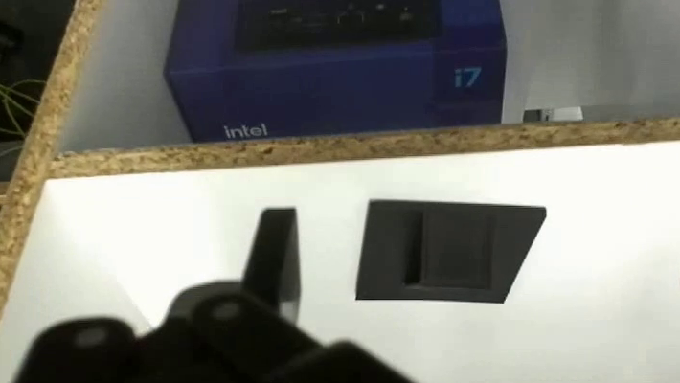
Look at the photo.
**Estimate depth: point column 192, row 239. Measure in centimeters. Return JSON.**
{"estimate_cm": 30}

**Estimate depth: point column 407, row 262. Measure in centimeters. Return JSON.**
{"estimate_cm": 31}

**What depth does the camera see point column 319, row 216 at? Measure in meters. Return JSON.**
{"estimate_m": 0.29}

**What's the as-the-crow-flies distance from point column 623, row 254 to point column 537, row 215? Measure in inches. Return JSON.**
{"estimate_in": 2}

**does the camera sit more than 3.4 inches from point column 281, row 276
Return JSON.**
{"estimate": true}

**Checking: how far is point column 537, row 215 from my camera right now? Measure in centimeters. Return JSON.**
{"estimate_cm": 29}

